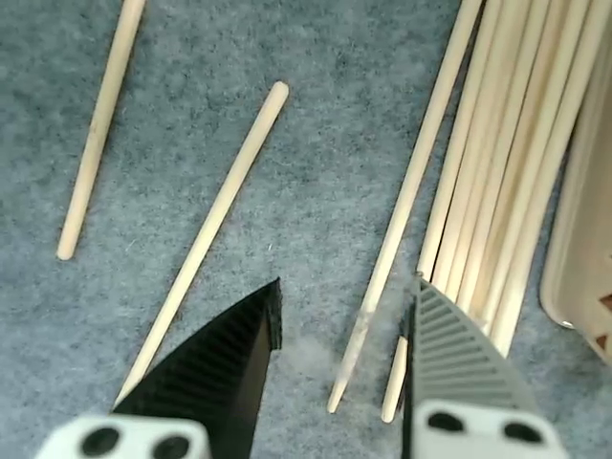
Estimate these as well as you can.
> How far are the point at (550, 128) and the point at (418, 53) from each other? Answer in meters. Digits only.
0.051
> Need the closer of the point at (177, 328) and the point at (408, 193) to the camera.
point at (408, 193)
> Can you measure the point at (185, 270) to the point at (408, 193)? Answer in meters. Digits only.
0.089
> Say the depth of the point at (185, 270). Answer in meters. Digits only.
0.168
> Tell me if the point at (418, 53) is farther away than the point at (503, 293).
No.
> Depth reading at the point at (560, 239)? Answer in meters. Digits only.
0.158
